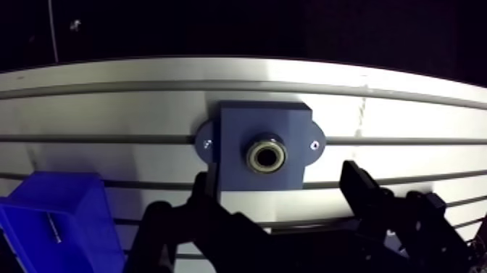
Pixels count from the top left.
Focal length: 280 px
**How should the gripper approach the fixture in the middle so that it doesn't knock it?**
Slowly, with the fingers open

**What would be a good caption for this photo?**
A gripper's view of a metal ring set in a mounted fixture, with a blue bin off to the side.

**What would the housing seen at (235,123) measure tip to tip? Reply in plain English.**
End to end, the housing seen at (235,123) spans about 12.0 cm.

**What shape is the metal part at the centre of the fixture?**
A round ring

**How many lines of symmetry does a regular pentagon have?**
A regular pentagon has five lines of symmetry.

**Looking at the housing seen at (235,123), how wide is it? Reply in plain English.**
The real width of the housing seen at (235,123) is roughly 7.8 cm.

